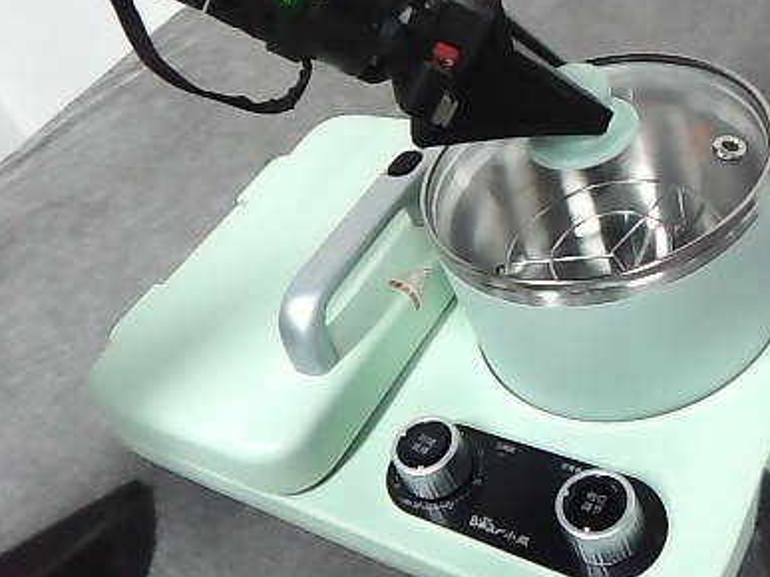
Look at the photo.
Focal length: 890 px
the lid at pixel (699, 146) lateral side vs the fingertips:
Right
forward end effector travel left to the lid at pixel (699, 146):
27.0 centimeters
